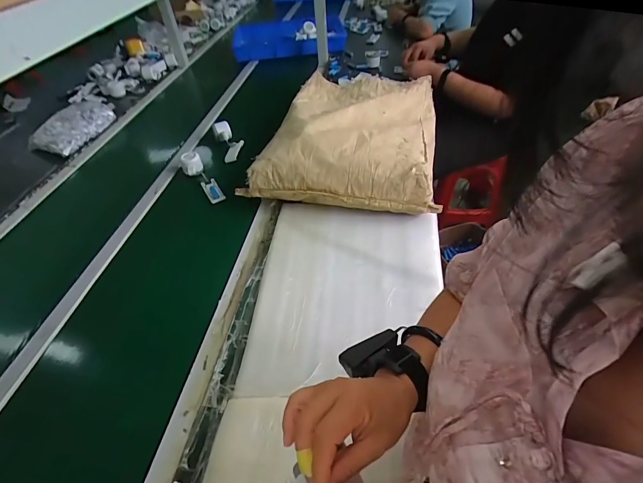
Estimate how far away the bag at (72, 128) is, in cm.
120.2
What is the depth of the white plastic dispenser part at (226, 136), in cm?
107.9
